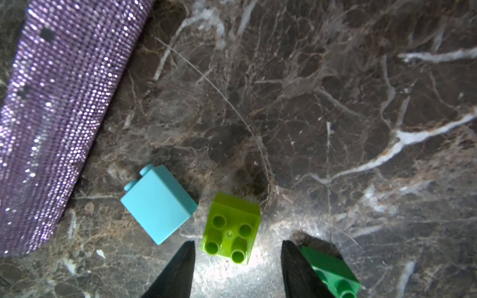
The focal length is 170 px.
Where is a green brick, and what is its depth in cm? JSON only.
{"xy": [234, 218], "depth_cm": 10.1}
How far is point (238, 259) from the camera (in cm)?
10.2
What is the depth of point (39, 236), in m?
0.11
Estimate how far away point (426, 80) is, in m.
0.10
